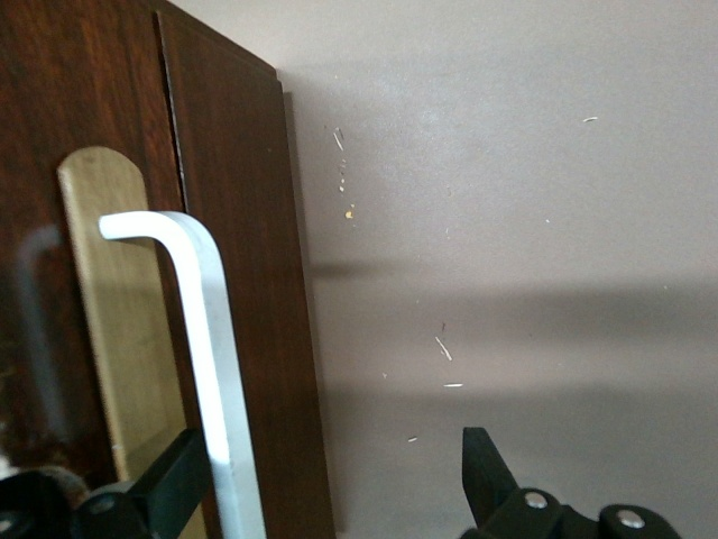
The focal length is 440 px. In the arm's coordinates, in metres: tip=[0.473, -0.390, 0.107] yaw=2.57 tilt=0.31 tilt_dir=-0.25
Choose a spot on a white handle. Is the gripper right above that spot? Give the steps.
White handle: at (214, 372)
Where the gripper would land: (399, 341)
Gap right in the picture ≈ -0.022 m
Gap up in the picture ≈ 0.041 m (measured in the arm's xy plane; from this camera angle, the point appears below the landing spot)
Picture right, in the arm's axes = (cos(yaw), sin(yaw)) = (cos(2.57), sin(2.57)) = (-0.841, 0.541)
Picture up, in the arm's axes = (-sin(yaw), cos(yaw)) = (-0.541, -0.841)
Move = gap right × picture right + gap up × picture up = -0.022 × (-0.841, 0.541) + 0.041 × (-0.541, -0.841) = (-0.004, -0.046) m
Goal = tip + move = (0.473, -0.390) + (-0.004, -0.046) = (0.469, -0.436) m
Length of the move = √((-0.004)² + (-0.046)²) = 0.046 m
Lined up (within 0.02 m)? 0.046 ≥ 0.02, so no
